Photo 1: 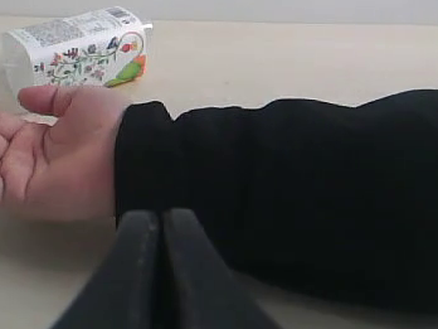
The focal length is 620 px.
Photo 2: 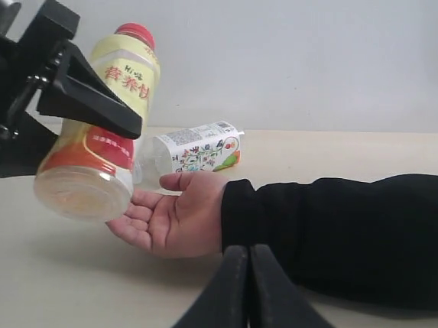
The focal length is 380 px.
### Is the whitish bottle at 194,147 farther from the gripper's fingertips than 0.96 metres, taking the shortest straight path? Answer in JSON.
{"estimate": false}

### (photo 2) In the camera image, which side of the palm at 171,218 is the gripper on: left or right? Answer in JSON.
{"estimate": "right"}

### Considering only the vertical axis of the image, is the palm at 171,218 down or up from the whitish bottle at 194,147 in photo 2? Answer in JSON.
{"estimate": "down"}

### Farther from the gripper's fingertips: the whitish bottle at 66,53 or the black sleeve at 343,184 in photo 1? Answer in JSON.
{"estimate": "whitish bottle"}

